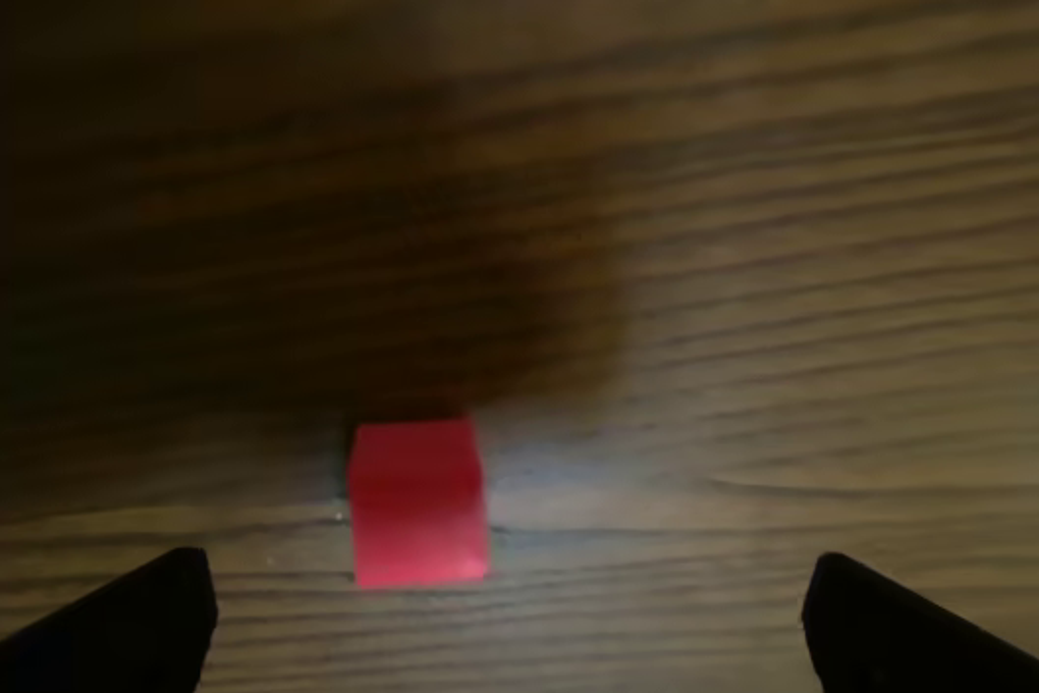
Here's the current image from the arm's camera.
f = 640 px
Please work out how wide the red cube is. Measure in mm.

Approximately 26 mm

